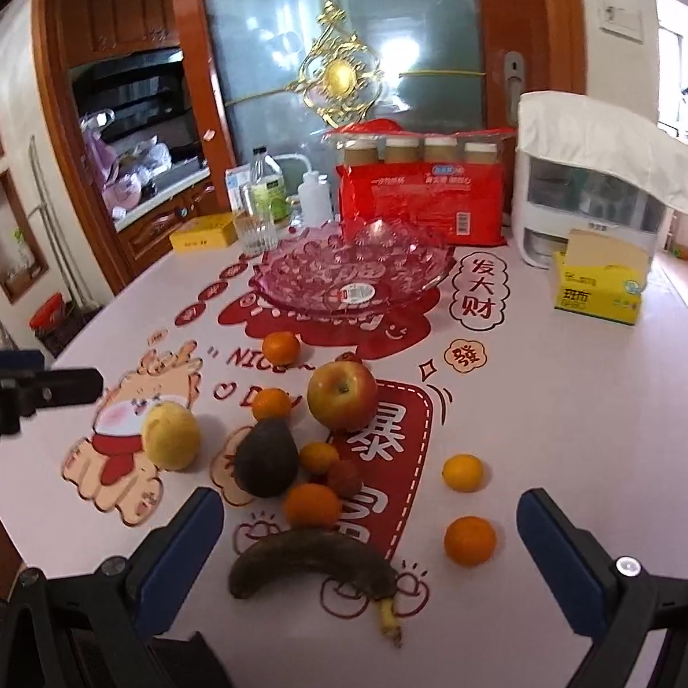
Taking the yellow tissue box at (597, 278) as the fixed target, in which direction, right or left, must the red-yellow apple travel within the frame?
Right
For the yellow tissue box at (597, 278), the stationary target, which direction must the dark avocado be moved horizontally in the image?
Right
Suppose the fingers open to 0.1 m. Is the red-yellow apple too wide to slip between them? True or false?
False
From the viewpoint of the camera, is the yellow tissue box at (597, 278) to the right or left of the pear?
Right
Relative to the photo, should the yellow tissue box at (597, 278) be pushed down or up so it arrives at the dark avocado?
Down
